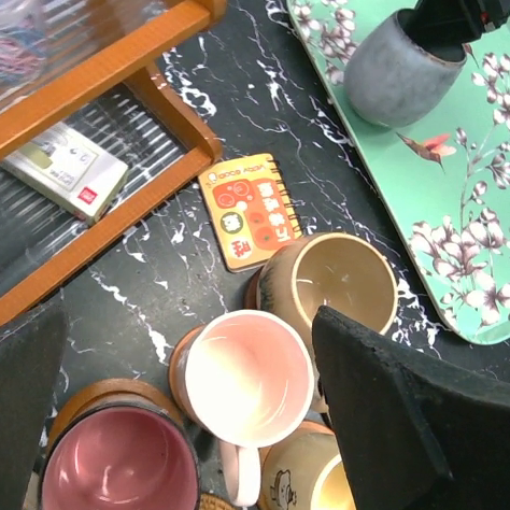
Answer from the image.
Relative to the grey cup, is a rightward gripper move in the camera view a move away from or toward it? toward
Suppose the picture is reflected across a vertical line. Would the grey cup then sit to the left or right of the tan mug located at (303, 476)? left
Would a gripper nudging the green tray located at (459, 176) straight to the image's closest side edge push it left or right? right
